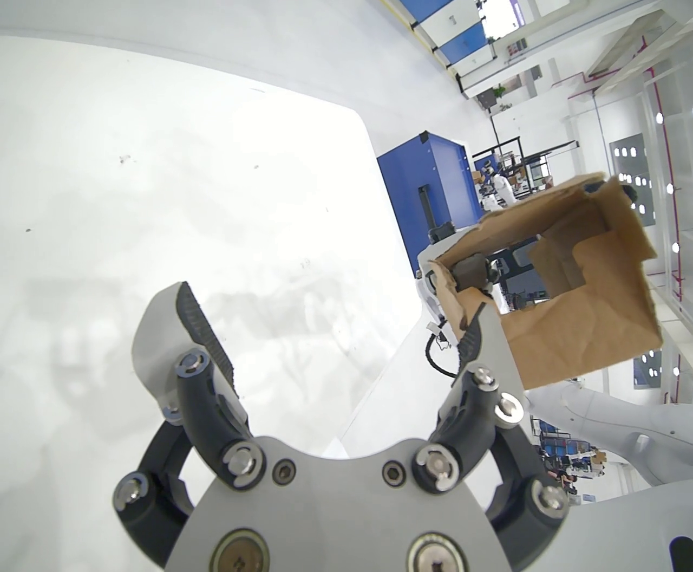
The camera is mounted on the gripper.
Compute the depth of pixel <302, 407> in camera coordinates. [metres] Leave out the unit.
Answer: 0.388
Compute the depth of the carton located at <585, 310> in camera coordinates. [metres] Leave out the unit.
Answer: 0.121
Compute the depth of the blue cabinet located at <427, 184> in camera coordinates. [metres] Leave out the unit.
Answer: 0.727
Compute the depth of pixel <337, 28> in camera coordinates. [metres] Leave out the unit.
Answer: 2.076
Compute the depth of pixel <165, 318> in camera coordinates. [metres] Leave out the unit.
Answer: 0.085
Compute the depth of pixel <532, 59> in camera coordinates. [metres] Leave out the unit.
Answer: 4.407
